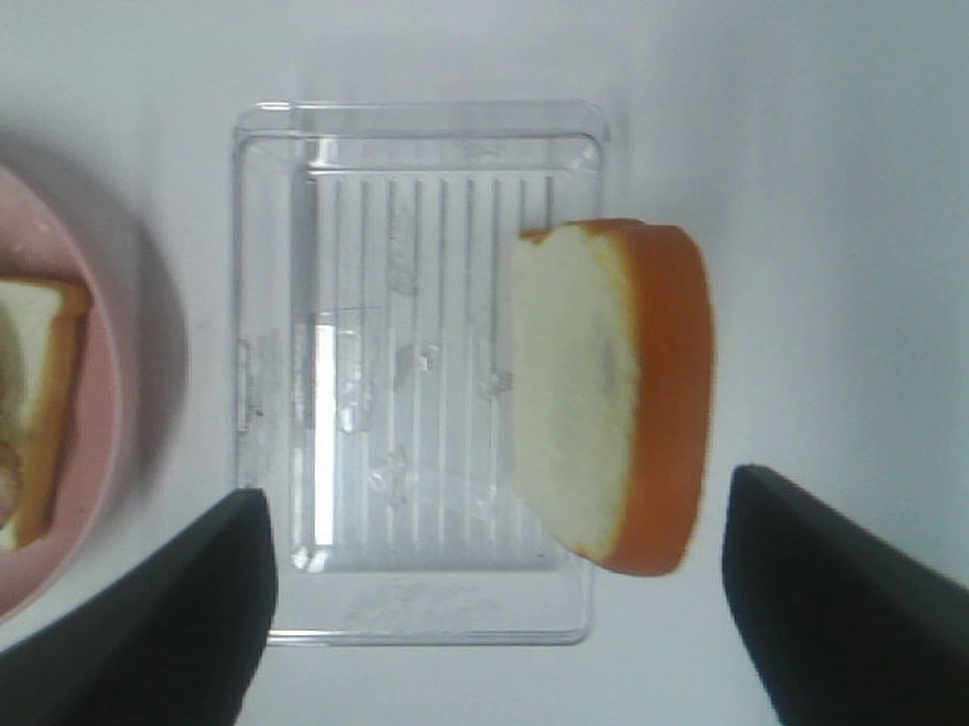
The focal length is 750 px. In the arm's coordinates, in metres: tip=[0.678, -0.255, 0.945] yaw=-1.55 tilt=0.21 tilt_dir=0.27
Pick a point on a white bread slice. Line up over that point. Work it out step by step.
White bread slice: at (41, 310)
Going straight down, the gripper lands at: (498, 332)
Gap right in the image ≈ -0.179 m
Gap up in the image ≈ 0.009 m
Image right, in the arm's axes = (cos(yaw), sin(yaw)) = (cos(-1.55), sin(-1.55)) = (0.021, -1.000)
Image up, in the arm's axes = (-sin(yaw), cos(yaw)) = (1.000, 0.021)
Move = gap right × image right + gap up × image up = -0.179 × (0.021, -1.000) + 0.009 × (1.000, 0.021) = (0.005, 0.179) m
New position = tip + move = (0.678, -0.255) + (0.005, 0.179) = (0.683, -0.076) m
Distance to move = √(0.005² + 0.179²) = 0.179 m
Already lined up (within 0.02 m)? 0.179 ≥ 0.02, so no
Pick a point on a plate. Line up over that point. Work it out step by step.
Plate: at (38, 245)
Going straight down, the gripper lands at: (498, 332)
Gap right in the image ≈ -0.188 m
Gap up in the image ≈ 0.034 m
Image right, in the arm's axes = (cos(yaw), sin(yaw)) = (cos(-1.55), sin(-1.55)) = (0.021, -1.000)
Image up, in the arm's axes = (-sin(yaw), cos(yaw)) = (1.000, 0.021)
Move = gap right × image right + gap up × image up = -0.188 × (0.021, -1.000) + 0.034 × (1.000, 0.021) = (0.030, 0.189) m
New position = tip + move = (0.678, -0.255) + (0.030, 0.189) = (0.708, -0.066) m
Distance to move = √(0.030² + 0.189²) = 0.191 m
Already lined up (within 0.02 m)? 0.191 ≥ 0.02, so no
